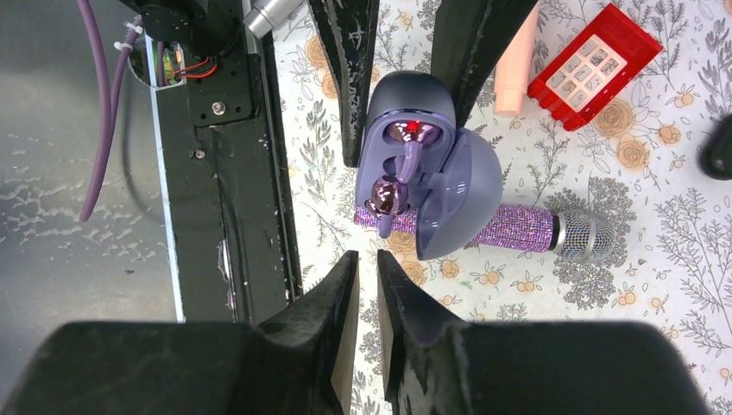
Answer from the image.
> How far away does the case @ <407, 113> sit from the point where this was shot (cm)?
10.6 cm
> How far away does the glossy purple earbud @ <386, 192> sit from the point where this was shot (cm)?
12.6 cm
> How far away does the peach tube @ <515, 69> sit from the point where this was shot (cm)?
35.1 cm
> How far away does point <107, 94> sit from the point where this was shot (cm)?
41.7 cm
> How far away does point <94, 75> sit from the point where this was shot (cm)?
42.6 cm
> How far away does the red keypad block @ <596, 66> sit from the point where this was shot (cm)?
36.9 cm
